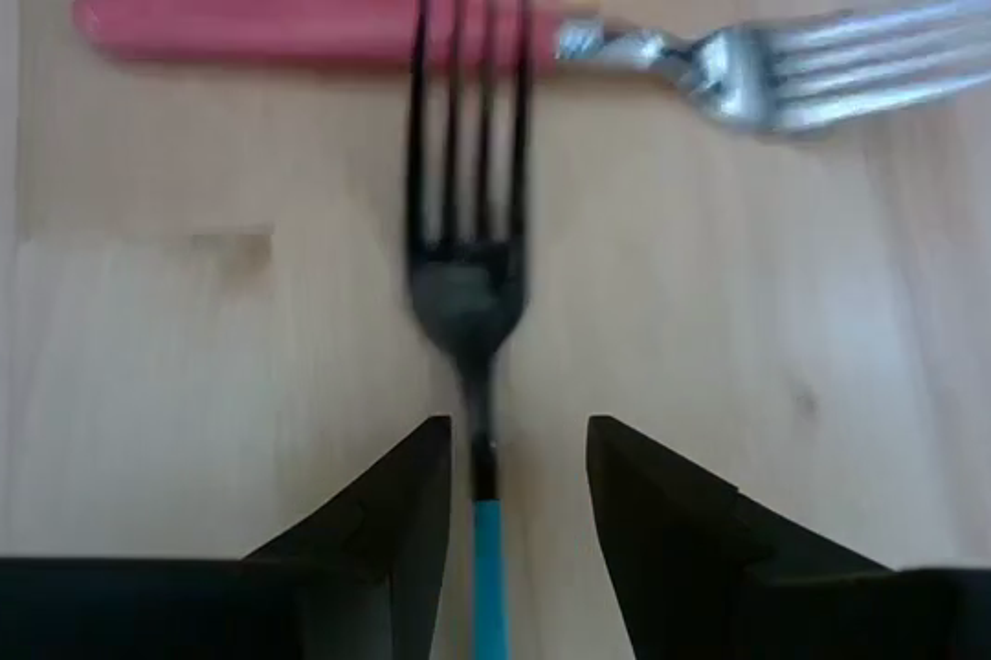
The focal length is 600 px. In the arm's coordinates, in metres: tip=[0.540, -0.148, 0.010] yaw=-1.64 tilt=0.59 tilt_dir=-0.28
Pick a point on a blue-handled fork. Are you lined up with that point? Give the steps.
Blue-handled fork: pixel (479, 349)
Where the gripper would land: (507, 442)
Error right in the picture: about -0.005 m
Error up in the picture: about 0.018 m
Picture right, in the arm's axes = (cos(yaw), sin(yaw)) = (cos(-1.64), sin(-1.64)) = (-0.069, -0.998)
Picture up, in the arm's axes = (-sin(yaw), cos(yaw)) = (0.998, -0.069)
Move = error right * picture right + error up * picture up = -0.005 * (-0.069, -0.998) + 0.018 * (0.998, -0.069) = (0.018, 0.004) m
New position = tip + move = (0.540, -0.148) + (0.018, 0.004) = (0.558, -0.144) m
Distance to move = sqrt(0.018^2 + 0.004^2) = 0.018 m
Lined up (within 0.02 m)? 0.018 < 0.02, so yes
